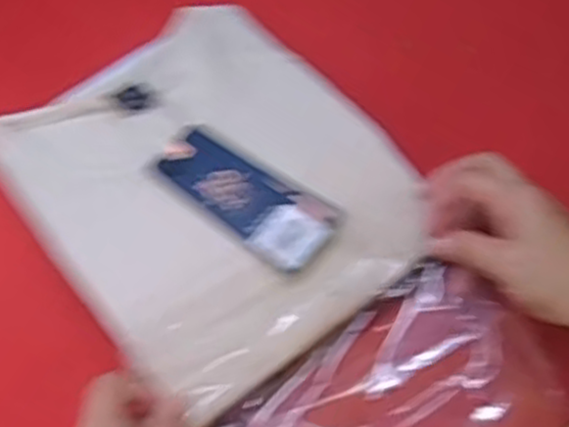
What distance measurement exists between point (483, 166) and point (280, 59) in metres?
0.170

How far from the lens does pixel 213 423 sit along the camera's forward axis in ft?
1.466

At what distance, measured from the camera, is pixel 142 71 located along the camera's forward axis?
1.810 ft

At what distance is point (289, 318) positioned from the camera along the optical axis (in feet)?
1.520

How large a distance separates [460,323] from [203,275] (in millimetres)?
154

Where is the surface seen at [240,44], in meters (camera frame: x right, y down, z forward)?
(-0.031, -0.121, 0.558)

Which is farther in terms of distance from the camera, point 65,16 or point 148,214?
point 65,16

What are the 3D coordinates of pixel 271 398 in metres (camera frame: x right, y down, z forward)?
(-0.007, 0.107, 0.457)

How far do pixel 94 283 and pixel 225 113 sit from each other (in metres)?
0.139

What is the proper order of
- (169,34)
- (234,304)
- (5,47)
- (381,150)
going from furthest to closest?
(5,47) > (169,34) > (381,150) > (234,304)

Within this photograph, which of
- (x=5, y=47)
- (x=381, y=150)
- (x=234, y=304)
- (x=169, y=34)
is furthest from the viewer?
(x=5, y=47)

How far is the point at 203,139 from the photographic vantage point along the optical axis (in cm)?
51.4

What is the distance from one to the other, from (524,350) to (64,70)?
41.8 centimetres

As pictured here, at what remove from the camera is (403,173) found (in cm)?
50.3

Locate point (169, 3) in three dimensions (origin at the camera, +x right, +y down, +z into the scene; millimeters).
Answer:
(-99, -181, 675)

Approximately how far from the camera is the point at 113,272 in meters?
0.471

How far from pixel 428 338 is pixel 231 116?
0.192 m

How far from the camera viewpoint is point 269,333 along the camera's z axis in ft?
1.504

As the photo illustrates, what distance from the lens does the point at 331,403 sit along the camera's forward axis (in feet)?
1.528

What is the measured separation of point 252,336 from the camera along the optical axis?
0.456 meters

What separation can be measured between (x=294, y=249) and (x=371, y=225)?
0.053m

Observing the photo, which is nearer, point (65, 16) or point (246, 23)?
point (246, 23)

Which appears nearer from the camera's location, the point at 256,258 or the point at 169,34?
the point at 256,258
